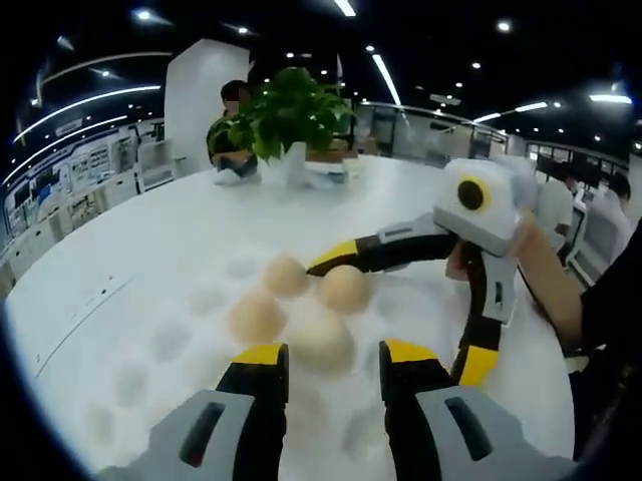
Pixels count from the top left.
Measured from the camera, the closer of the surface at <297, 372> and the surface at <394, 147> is the surface at <297, 372>.
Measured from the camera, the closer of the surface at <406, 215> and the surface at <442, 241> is the surface at <442, 241>.
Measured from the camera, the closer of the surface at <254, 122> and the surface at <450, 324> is the surface at <450, 324>.
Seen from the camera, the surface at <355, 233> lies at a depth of 34.9 cm.
